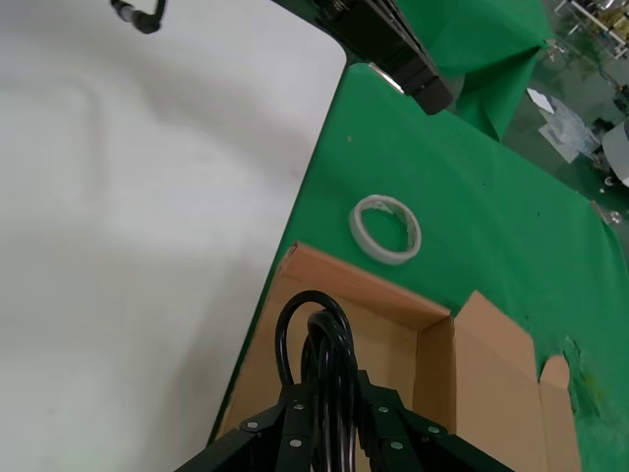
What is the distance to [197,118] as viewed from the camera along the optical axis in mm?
435

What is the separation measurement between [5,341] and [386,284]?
0.305m

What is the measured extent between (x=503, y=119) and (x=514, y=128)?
1.433 meters

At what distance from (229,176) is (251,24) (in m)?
0.295

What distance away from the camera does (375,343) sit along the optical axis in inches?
15.49

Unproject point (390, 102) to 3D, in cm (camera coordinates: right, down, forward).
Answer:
(12.0, -22.0, 62.4)

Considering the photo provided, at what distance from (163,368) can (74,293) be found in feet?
0.296

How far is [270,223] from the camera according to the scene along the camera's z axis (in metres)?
0.408

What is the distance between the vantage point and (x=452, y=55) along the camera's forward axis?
1.194 metres

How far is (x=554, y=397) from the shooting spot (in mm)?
460

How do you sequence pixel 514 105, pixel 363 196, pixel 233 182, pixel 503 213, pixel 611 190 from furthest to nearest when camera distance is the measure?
1. pixel 611 190
2. pixel 514 105
3. pixel 503 213
4. pixel 363 196
5. pixel 233 182

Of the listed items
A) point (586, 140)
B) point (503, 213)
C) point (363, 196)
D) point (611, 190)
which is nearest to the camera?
point (363, 196)

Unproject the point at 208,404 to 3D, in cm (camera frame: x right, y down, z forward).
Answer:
(-8.4, 13.0, 29.9)

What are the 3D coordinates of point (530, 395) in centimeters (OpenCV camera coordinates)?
(24.2, 17.8, 43.2)

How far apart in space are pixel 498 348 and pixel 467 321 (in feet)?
0.199

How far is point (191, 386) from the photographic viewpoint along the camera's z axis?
30.0cm

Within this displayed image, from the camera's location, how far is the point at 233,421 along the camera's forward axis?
0.986 feet

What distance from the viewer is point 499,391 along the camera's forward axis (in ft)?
1.295

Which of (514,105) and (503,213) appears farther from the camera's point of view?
(514,105)

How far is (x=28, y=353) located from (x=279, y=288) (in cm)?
20.1

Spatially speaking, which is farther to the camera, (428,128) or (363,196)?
(428,128)

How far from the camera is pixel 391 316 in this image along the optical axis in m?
0.409

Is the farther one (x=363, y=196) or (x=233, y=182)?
(x=363, y=196)
